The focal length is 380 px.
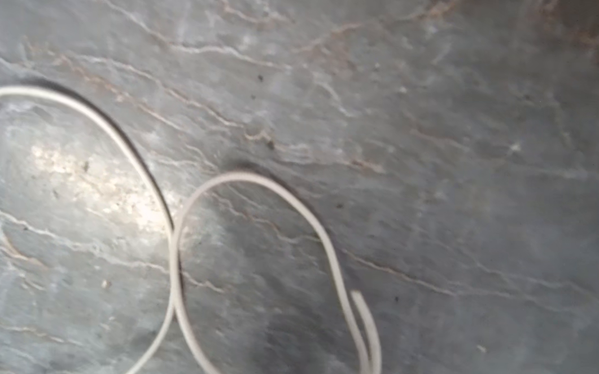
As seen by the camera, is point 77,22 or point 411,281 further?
point 411,281

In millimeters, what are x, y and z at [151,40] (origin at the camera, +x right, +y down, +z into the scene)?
(-36, -34, 89)

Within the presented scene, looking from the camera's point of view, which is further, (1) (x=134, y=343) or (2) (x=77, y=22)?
(1) (x=134, y=343)

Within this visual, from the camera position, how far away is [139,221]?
0.098 metres

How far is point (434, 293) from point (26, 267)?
0.380 feet

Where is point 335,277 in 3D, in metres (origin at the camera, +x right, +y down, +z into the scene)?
(0.009, 0.023, 0.105)

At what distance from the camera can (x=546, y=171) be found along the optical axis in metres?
0.102

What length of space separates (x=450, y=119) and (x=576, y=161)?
30mm

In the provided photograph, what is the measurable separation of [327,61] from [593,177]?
0.067 metres

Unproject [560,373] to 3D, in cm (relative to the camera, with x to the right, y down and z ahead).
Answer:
(6.7, 4.7, 11.5)

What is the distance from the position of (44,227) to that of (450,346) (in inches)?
4.63

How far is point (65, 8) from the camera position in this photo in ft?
0.281

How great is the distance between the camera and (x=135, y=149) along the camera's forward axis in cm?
9.4

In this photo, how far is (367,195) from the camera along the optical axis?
3.97 inches

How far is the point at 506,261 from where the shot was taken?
107 millimetres

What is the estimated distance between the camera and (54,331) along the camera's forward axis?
0.342 feet

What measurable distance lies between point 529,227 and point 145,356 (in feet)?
0.357

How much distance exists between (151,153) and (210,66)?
0.026 metres

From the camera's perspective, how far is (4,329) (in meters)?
0.103

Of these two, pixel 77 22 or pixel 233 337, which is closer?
pixel 77 22

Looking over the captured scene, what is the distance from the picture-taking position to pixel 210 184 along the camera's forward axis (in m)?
0.097
